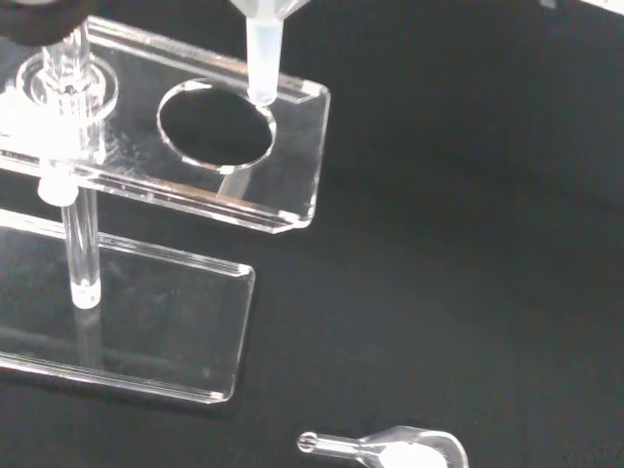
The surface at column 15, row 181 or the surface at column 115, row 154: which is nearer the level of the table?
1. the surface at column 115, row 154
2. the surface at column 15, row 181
2
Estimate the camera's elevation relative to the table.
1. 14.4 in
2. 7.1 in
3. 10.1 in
1
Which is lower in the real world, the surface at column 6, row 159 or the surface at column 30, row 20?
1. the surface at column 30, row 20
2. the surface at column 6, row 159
2
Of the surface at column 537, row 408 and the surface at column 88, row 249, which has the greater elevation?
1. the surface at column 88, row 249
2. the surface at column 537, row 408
1
